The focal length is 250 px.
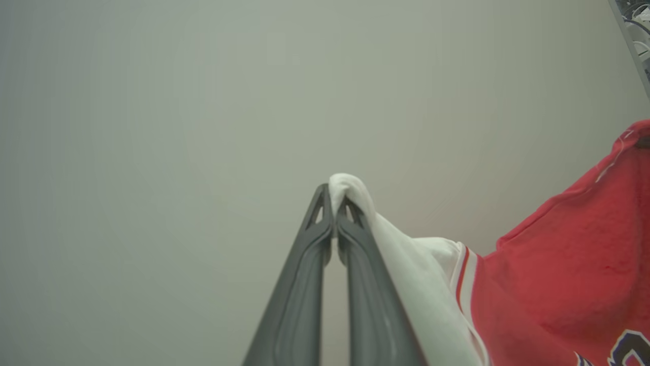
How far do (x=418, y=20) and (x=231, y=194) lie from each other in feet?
1.12

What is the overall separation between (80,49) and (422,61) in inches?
18.13

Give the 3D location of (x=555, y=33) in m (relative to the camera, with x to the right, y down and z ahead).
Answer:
(0.311, -0.189, 0.320)

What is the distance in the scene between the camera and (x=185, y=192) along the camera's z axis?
31.9 centimetres

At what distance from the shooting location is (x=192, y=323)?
33.1 cm

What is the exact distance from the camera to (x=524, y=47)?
320 millimetres

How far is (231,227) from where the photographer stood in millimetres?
330

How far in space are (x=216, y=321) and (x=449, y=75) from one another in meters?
0.47

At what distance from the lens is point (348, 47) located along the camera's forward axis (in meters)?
0.33

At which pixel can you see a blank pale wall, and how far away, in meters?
[152, 101], 0.314 meters

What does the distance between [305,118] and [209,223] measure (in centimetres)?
18.7

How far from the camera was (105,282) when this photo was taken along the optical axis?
0.30m

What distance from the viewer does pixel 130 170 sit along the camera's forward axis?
1.020 feet

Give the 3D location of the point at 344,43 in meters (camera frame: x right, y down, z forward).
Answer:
(0.025, -0.173, 0.329)

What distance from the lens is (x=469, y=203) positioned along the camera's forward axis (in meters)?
0.34
